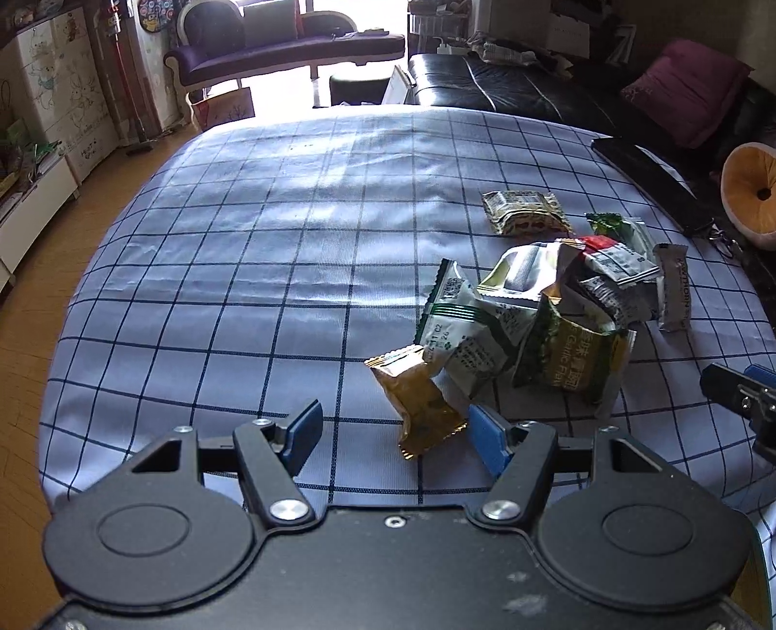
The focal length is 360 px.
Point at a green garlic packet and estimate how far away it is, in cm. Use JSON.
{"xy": [573, 359], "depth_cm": 16.7}
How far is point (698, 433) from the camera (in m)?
0.163
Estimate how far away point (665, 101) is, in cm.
109.6
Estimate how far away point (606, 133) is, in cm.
100.0
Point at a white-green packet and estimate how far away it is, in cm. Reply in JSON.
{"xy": [461, 330], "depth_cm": 16.9}
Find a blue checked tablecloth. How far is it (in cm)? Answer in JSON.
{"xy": [243, 252], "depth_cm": 24.0}
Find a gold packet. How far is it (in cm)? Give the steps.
Pixel: (417, 400)
Edge pixels: (397, 349), (436, 444)
Span in pixels = √((436 − 397)² + (444 − 349)²) = 103 px
Real span ≈ 5.0 cm
Depth = focal length × real span ÷ span in pixels = 360 × 5.0 ÷ 103 = 17.5 cm
